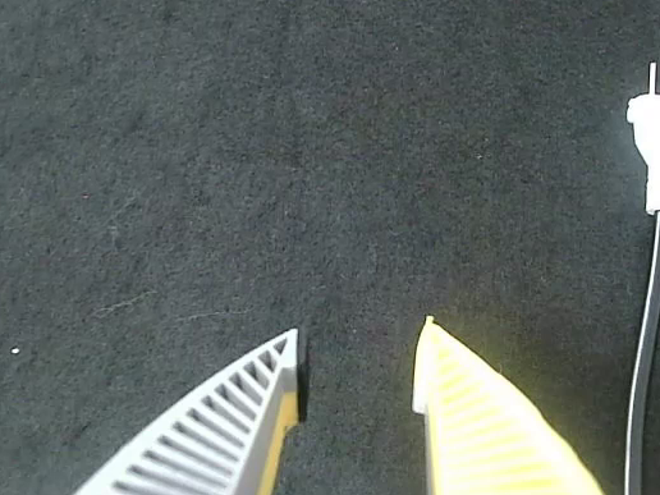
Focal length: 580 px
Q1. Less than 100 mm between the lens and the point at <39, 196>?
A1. no

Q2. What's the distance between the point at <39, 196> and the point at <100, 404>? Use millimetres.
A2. 84 mm

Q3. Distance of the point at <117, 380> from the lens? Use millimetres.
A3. 190 mm

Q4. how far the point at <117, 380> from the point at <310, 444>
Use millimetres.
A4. 67 mm

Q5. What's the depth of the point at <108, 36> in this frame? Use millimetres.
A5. 242 mm

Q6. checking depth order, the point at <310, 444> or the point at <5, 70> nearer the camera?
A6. the point at <310, 444>

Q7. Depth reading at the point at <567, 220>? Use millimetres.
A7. 190 mm

